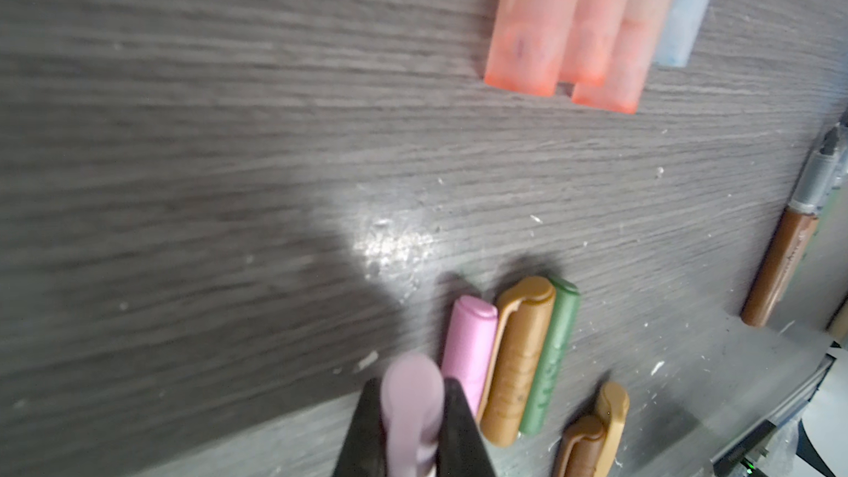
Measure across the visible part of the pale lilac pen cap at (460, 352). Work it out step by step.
Actual size: about 1.4 cm
Opposite edges: (443, 349), (490, 359)
Size in the image = sqrt((490 - 443)^2 + (359 - 349)^2) = 48 px
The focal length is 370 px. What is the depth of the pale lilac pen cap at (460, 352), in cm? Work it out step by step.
Depth = focal length * actual size / size in the image = 370 * 1.4 / 48 = 10.8 cm
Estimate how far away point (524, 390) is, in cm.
12.0
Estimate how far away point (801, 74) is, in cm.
16.3
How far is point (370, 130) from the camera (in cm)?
7.6
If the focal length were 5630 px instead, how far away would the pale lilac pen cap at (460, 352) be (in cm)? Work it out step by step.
Depth = focal length * actual size / size in the image = 5630 * 1.4 / 48 = 164.2 cm
